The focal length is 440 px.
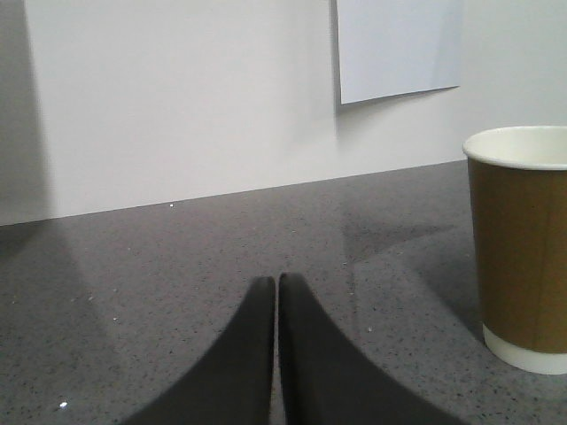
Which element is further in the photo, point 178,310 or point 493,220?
point 178,310

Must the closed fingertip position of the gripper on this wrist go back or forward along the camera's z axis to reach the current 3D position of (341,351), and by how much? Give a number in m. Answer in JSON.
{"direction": "back", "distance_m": 0.042}

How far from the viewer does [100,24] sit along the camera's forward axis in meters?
0.586

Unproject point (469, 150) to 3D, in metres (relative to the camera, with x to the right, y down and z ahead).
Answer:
(0.114, -0.024, 0.256)

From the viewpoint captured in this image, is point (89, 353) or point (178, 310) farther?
point (178, 310)

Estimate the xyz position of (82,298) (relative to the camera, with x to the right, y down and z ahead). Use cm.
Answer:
(-17.8, 10.0, 40.8)

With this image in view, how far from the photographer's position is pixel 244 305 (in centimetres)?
9.7

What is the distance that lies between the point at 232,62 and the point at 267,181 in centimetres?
18.4

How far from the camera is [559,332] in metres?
0.245

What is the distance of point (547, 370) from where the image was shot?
255 millimetres

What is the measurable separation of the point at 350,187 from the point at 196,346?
0.369 m

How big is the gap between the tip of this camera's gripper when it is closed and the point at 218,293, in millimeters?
278

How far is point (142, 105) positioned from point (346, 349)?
60.1 centimetres

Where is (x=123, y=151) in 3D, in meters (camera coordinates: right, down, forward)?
(-0.221, -0.059, 0.643)

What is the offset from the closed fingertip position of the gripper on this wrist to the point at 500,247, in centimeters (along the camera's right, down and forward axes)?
(12.9, 0.1, 12.9)

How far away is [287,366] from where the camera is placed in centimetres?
9.2

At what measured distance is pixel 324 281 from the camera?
38.7 cm

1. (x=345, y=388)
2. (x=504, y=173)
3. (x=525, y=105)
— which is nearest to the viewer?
(x=345, y=388)

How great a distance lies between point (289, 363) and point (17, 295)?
1.421 feet

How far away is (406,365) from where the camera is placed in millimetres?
278

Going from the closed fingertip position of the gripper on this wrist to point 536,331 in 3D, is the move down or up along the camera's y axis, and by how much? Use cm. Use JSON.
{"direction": "down", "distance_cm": 5.0}

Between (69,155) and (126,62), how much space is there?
160 mm

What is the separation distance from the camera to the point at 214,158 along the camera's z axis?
65.6cm

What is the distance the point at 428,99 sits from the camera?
2.107ft

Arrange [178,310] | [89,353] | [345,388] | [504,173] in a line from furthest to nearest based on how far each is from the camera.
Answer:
[178,310] → [89,353] → [504,173] → [345,388]

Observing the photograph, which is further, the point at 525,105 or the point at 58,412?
the point at 525,105

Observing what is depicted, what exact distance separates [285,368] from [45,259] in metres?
0.495
